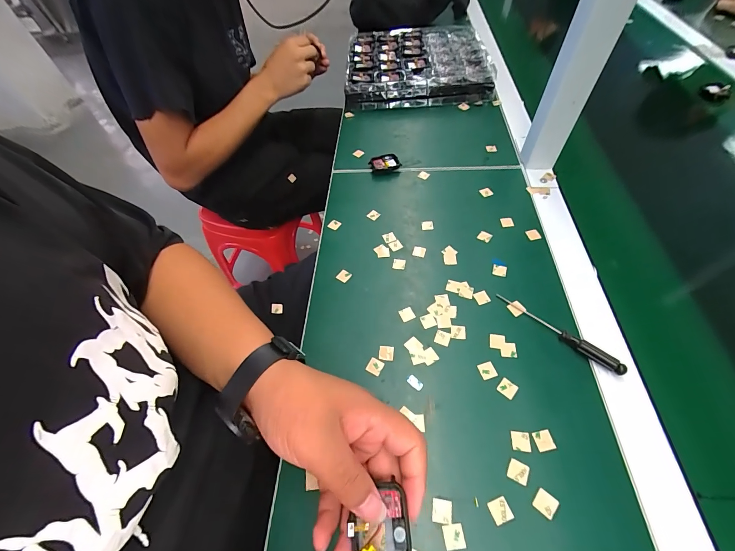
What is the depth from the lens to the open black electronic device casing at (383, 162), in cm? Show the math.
Opposite edges: (369, 164), (399, 160)
Real size across the line of sight ≈ 4.9 cm
Size in the image = sqrt((399 - 369)^2 + (164 - 160)^2) = 30 px
Focal length ≈ 320 px
Distance = focal length * real size / size in the image = 320 * 4.9 / 30 = 52.3 cm
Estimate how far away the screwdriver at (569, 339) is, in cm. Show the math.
Opposite edges: (495, 294), (626, 372)
Real size across the line of sight ≈ 15.9 cm
Size in the image = sqrt((626 - 495)^2 + (372 - 294)^2) = 152 px
Distance = focal length * real size / size in the image = 320 * 15.9 / 152 = 33.5 cm
